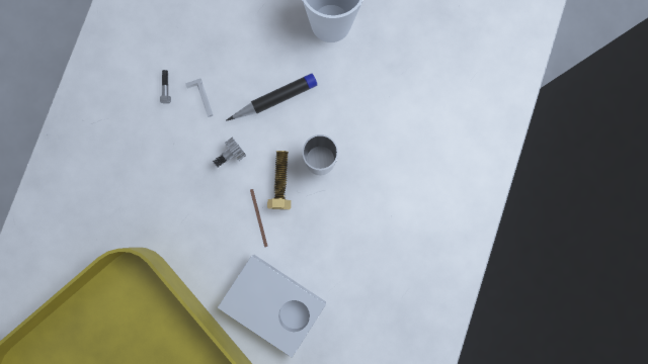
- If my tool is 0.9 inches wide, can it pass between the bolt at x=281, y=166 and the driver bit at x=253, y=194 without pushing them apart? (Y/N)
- N.
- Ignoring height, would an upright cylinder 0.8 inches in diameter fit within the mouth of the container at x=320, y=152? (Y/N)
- Y.
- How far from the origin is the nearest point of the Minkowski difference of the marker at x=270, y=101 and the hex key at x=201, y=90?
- 0.8 inches.
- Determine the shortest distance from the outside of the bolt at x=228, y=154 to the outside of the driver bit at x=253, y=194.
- 1.5 inches.
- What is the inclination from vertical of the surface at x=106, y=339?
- 90°.
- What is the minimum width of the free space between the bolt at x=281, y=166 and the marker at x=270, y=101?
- 2.1 inches.
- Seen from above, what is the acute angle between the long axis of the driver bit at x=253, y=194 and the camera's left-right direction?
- 75°.
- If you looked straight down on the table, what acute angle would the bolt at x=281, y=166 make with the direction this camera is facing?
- 0°.
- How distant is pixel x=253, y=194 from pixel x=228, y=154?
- 2.3 inches.
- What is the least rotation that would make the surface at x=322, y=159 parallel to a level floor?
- 0°.
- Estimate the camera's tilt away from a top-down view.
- 6°.
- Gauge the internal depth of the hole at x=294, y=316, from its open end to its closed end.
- 0.8 inches.
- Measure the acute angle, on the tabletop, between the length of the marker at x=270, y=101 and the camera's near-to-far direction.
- 62°.
